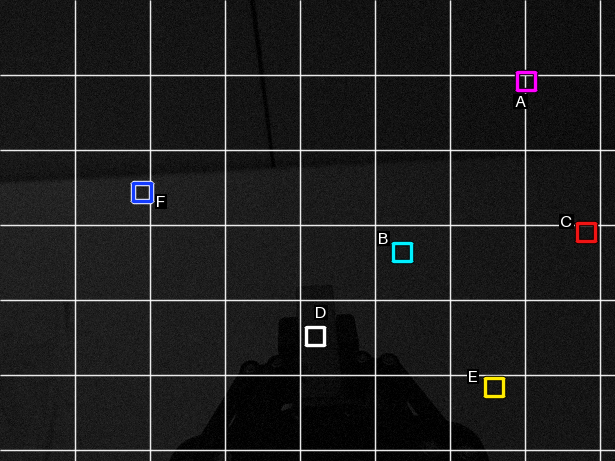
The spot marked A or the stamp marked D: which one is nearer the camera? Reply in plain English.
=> Measured from the camera, the closer of the spot marked A and the stamp marked D is the stamp marked D.
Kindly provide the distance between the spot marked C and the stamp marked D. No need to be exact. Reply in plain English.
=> Straight-line distance, the spot marked C to the stamp marked D: 30 cm.
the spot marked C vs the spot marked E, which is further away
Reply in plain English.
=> As for the spot marked C and the spot marked E, the farther away is the spot marked C.
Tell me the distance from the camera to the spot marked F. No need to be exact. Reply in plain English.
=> Along the camera's viewing axis, the spot marked F is 37 cm out.
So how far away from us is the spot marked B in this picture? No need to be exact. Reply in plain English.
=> Judging by eye, the spot marked B is 32 cm from the camera.
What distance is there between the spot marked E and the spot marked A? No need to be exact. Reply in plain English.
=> The distance of the spot marked E from the spot marked A is about 26 cm.
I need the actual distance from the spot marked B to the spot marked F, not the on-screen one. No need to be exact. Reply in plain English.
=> Between the spot marked B and the spot marked F, the distance is 25 cm.
